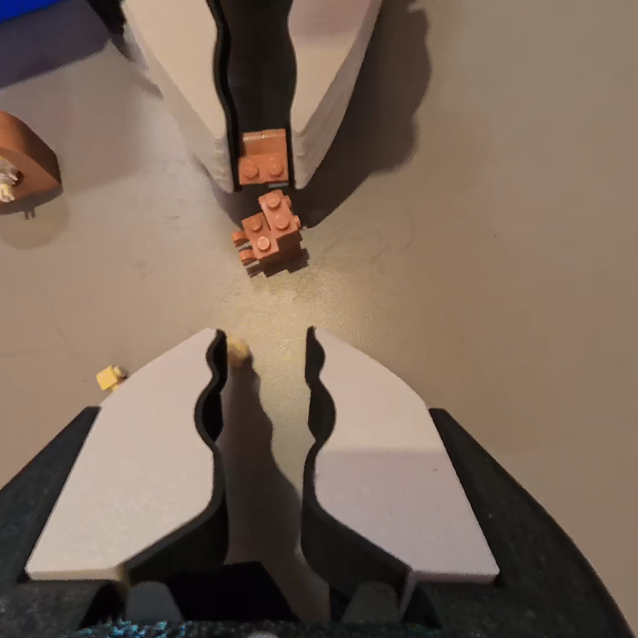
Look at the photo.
[request] Which sits in front relative to the camera, point [386, 157] or point [435, 548]?
[reply] point [435, 548]
[request] Is point [592, 603] at a shallower depth than point [376, 115]?
[reply] yes
[request] Find the distance between point [435, 548] and point [376, 115].
[reply] 16.2 cm
[request] Let me check the distance from point [573, 263] to point [592, 603].
[reply] 13.0 cm
[request] how far is it point [386, 157] to point [598, 61]
[reply] 8.3 cm
[request] Estimate depth: point [598, 61].
[reply] 18.4 cm
[request] Estimate the distance between the camera and point [461, 50].
[reply] 18.6 cm
